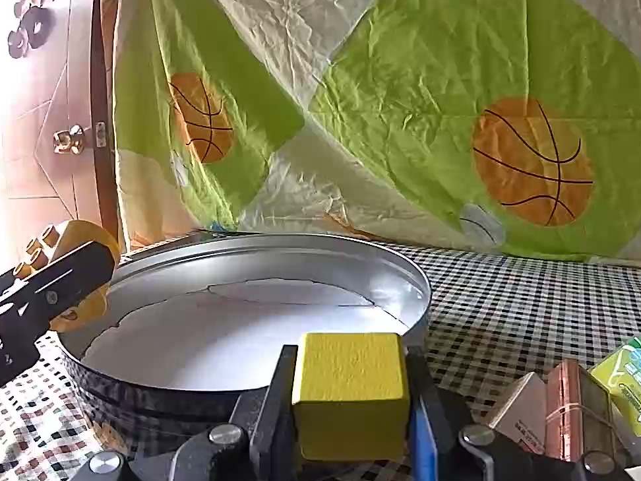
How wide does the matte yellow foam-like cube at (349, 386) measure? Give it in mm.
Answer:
27
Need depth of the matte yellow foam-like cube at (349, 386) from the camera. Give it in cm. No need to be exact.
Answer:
9
